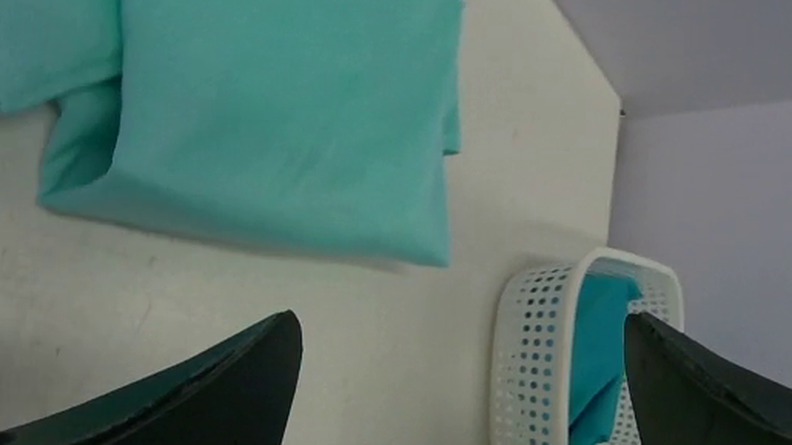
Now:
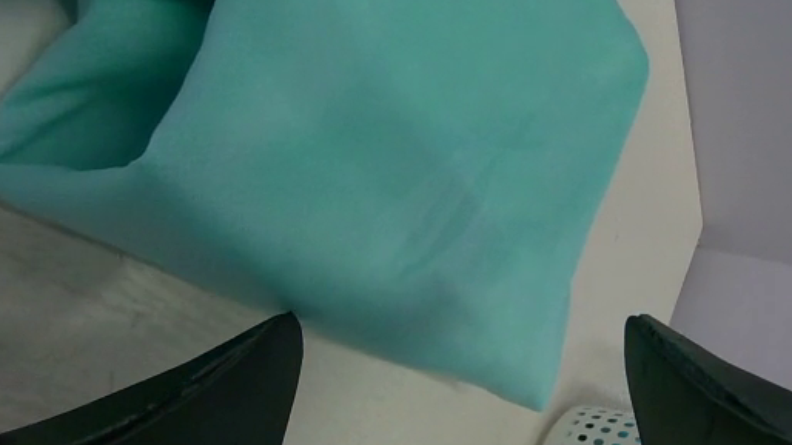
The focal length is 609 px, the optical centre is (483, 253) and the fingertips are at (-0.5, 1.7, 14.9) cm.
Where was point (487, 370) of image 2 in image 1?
[374, 242]
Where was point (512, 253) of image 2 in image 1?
[366, 166]
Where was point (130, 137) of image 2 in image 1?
[105, 161]
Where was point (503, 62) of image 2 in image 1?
[323, 46]
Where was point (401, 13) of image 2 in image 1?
[236, 49]
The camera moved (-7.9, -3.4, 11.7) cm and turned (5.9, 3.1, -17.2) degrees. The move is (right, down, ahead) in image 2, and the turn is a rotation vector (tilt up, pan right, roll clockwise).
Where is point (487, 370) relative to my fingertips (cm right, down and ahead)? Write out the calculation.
In image 1: (374, 242)
Lens distortion: small
Corrected for the turn = (374, 242) rotated by (-5.9, -3.1, 17.2) degrees = (339, 267)
Parallax in x = 339 - 487 = -148 px
Pixels from centre = 339 - 483 = -144 px
Depth = (focal length * move right - pixels from centre * move ahead) / parallax = (609 * (-7.9) - (-144) * 11.7) / (-148) = (-4811.1 - (-1684.8)) / (-148) = -3126.3 / (-148) = 21.1 cm
Right of the camera = (x - centre x) * depth / focal length = (487 - 483) * 21.1 / 609 = 0.1 cm
Down from the camera = (y - centre y) * depth / focal length = (370 - 253) * 21.1 / 609 = 4.1 cm
From the fingertips = (right, down, depth) - fingertips = (0.1, 4.1, 21.1) - (-0.5, 1.7, 14.9) = (0.6, 2.4, 6.2) cm
Between the fingers? no
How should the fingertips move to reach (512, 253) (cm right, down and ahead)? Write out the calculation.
In image 1: (366, 166)
Lens distortion: small
Corrected for the turn = (366, 166) rotated by (-5.9, -3.1, 17.2) degrees = (355, 192)
Parallax in x = 355 - 512 = -157 px
Pixels from centre = 355 - 483 = -128 px
Depth = (focal length * move right - pixels from centre * move ahead) / parallax = (609 * (-7.9) - (-128) * 11.7) / (-157) = (-4811.1 - (-1497.6)) / (-157) = -3313.5 / (-157) = 21.1 cm
Right of the camera = (x - centre x) * depth / focal length = (512 - 483) * 21.1 / 609 = 1.0 cm
Down from the camera = (y - centre y) * depth / focal length = (253 - 253) * 21.1 / 609 = 0.0 cm
From the fingertips = (right, down, depth) - fingertips = (1.0, 0.0, 21.1) - (-0.5, 1.7, 14.9) = (1.5, -1.7, 6.2) cm
Between the fingers? no
